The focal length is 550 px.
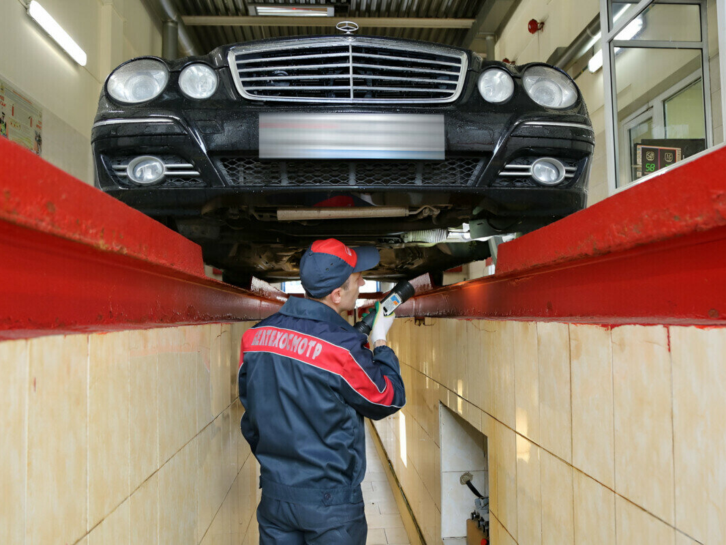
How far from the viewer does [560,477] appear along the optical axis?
1.38m

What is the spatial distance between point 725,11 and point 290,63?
8.81 ft

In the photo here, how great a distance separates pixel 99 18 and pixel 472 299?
5.21m

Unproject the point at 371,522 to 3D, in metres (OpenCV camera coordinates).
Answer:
(0.08, 2.18, 4.82)

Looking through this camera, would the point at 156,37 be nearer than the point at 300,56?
No

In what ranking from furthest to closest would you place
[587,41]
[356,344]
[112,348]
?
[587,41], [356,344], [112,348]

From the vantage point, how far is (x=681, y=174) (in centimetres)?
97

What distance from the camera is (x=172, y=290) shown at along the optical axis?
1.80m

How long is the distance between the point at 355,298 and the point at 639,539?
142cm

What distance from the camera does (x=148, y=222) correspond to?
1422 millimetres

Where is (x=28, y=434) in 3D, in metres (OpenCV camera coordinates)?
(-0.47, 0.23, 0.78)

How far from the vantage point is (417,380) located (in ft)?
12.6

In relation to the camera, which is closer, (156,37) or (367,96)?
(367,96)

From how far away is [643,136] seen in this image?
480 cm

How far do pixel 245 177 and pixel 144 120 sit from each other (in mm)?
396

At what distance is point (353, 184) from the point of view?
78.9 inches

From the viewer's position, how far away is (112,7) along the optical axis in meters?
5.69

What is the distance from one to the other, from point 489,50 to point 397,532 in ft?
20.6

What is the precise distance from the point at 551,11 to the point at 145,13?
15.6 feet

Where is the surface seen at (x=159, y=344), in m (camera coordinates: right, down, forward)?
(-0.50, 0.18, 1.36)

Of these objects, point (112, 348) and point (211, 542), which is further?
point (211, 542)

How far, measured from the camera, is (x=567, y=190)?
2.10 m

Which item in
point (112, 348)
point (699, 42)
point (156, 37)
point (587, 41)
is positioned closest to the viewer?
point (112, 348)
